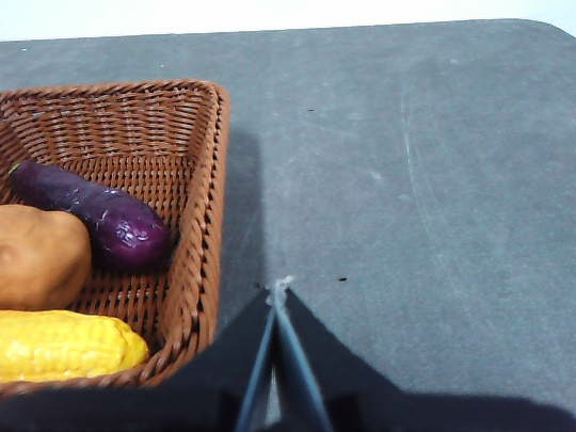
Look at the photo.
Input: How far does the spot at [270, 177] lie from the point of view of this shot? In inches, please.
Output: The camera is 15.3 in from the spot at [270, 177].
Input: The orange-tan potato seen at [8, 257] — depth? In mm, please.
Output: Looks like 221 mm.
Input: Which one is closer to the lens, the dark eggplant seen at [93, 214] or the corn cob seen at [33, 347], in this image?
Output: It looks like the corn cob is nearer.
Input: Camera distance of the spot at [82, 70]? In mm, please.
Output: 578 mm or so.
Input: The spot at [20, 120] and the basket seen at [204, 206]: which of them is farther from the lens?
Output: The more distant is the spot at [20, 120].
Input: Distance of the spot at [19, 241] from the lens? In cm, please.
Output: Its depth is about 22.5 cm.
